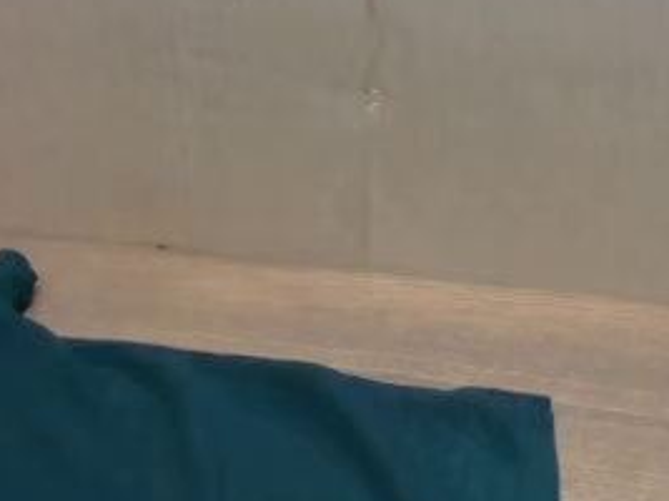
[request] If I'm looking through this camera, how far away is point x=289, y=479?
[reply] roughly 40.4cm
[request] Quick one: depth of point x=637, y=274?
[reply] roughly 59.8cm
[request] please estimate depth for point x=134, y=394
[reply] roughly 47.5cm
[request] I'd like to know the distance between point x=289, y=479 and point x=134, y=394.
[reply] roughly 12.2cm
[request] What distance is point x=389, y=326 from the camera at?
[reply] roughly 56.4cm
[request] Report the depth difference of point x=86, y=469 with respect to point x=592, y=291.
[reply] roughly -20.0cm
